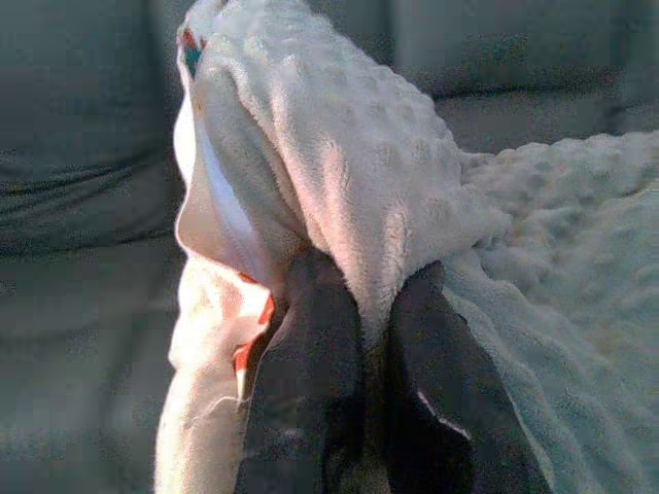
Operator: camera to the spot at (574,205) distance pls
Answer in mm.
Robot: 156 mm
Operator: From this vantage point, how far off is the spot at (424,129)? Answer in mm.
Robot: 133 mm
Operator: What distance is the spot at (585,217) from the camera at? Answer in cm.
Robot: 15.0 cm
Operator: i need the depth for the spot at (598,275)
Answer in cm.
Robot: 12.9 cm
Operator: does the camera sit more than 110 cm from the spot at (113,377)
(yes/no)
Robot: No
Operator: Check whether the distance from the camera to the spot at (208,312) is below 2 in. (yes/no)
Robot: No
